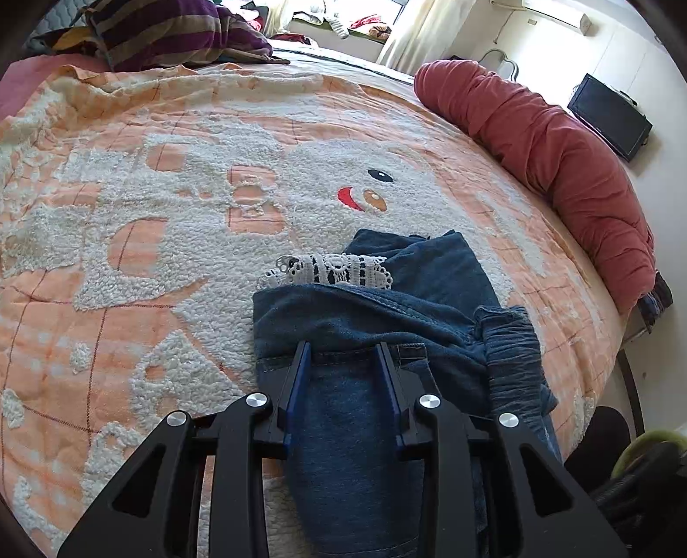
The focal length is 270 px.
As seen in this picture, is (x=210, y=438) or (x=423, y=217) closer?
(x=210, y=438)

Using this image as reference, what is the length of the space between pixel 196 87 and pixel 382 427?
47.8 cm

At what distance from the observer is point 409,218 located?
26.3 cm

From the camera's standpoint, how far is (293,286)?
0.127m

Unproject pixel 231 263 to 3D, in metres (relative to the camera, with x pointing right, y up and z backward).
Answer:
(-0.074, 0.010, -0.166)

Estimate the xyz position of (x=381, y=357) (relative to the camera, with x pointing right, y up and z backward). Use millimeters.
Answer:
(16, -32, -104)

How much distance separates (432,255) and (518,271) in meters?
0.184

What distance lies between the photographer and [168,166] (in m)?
0.202

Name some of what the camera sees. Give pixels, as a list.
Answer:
- striped pillow (170,31)
- red bolster (564,171)

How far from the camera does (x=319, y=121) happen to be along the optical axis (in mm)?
354

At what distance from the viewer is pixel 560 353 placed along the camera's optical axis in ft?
0.710

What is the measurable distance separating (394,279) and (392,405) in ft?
0.326

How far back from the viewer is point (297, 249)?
0.628 ft

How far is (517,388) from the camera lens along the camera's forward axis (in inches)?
4.09

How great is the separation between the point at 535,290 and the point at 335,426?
310mm

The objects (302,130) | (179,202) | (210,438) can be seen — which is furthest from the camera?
(302,130)

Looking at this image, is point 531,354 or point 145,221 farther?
point 145,221

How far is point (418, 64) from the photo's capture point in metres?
2.164
